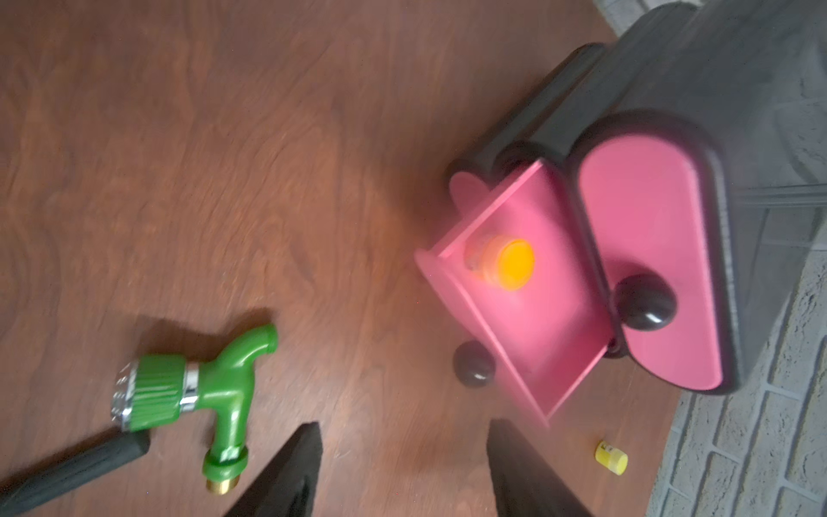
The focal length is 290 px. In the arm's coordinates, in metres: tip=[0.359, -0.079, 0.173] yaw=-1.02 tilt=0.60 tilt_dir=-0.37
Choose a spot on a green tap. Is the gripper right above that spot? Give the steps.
Green tap: pixel (168, 386)
Going straight down, the gripper lands at: (314, 309)
Offset right in the image ≈ -0.087 m
Offset up in the image ≈ -0.024 m
Image right, in the arm's axes = (cos(yaw), sin(yaw)) = (cos(-1.02), sin(-1.02)) = (0.523, -0.852)
Image up, in the arm's axes = (-sin(yaw), cos(yaw)) = (0.852, 0.523)
Move = offset right × image right + offset up × image up = -0.087 × (0.523, -0.852) + (-0.024) × (0.852, 0.523) = (-0.066, 0.062) m
Goal = tip + move = (0.359, -0.079) + (-0.066, 0.062) = (0.293, -0.017) m
Distance to move = √((-0.066)² + 0.062²) = 0.091 m
Lined up (within 0.02 m)? 0.091 ≥ 0.02, so no
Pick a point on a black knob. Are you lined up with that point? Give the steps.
Black knob: pixel (644, 297)
Going straight down, the gripper lands at: (314, 309)
Offset right in the image ≈ 0.155 m
Offset up in the image ≈ 0.025 m
Image right, in the arm's axes = (cos(yaw), sin(yaw)) = (cos(-1.02), sin(-1.02)) = (0.523, -0.852)
Image up, in the arm's axes = (-sin(yaw), cos(yaw)) = (0.852, 0.523)
Move = offset right × image right + offset up × image up = 0.155 × (0.523, -0.852) + 0.025 × (0.852, 0.523) = (0.102, -0.119) m
Goal = tip + move = (0.359, -0.079) + (0.102, -0.119) = (0.461, -0.198) m
Distance to move = √(0.102² + (-0.119)²) = 0.157 m
Lined up (within 0.02 m)? 0.157 ≥ 0.02, so no
